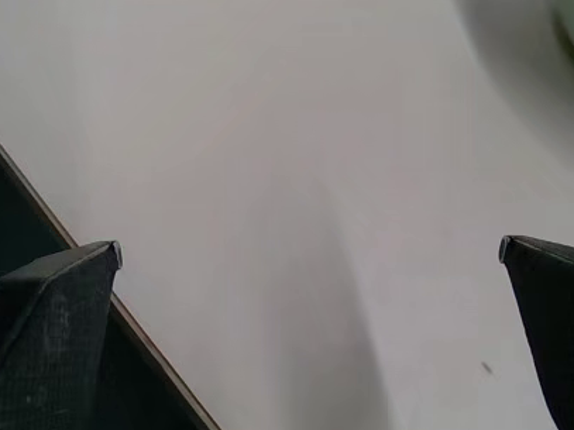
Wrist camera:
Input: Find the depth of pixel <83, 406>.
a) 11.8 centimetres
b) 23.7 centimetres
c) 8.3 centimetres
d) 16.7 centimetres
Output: c
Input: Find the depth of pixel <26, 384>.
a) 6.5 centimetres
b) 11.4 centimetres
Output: a
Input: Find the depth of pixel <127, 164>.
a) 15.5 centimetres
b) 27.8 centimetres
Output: a
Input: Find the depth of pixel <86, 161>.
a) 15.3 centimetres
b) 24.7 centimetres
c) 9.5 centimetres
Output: a
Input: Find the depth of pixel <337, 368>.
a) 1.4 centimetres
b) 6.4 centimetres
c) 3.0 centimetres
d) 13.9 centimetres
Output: d
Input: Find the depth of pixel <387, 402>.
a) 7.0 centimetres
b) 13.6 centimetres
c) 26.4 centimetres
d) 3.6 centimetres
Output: b
